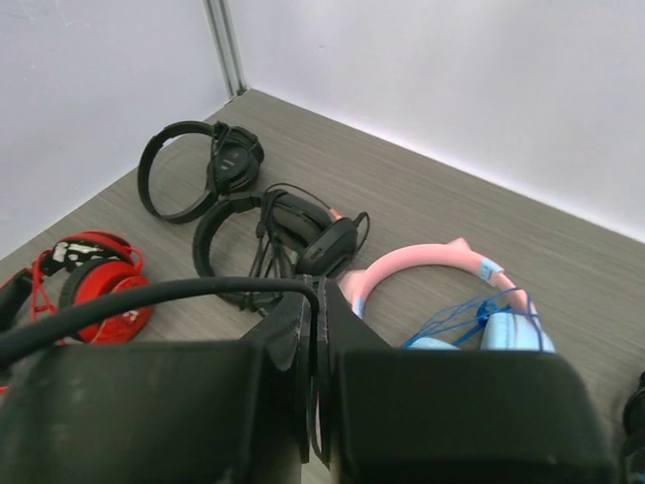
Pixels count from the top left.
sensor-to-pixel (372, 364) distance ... 3.4 cm
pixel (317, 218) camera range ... 44.0 cm
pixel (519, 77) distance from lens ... 45.6 cm
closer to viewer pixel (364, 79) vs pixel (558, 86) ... Pixel (558, 86)
